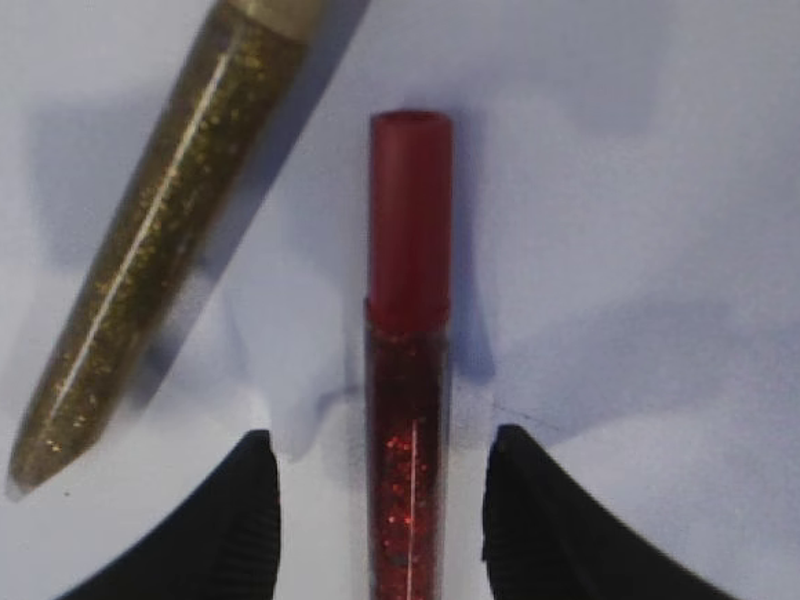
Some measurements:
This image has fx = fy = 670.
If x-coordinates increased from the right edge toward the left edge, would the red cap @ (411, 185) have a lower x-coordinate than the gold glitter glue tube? Yes
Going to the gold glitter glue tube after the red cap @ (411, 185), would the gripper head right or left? Left
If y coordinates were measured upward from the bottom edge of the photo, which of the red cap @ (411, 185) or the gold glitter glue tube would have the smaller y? The red cap
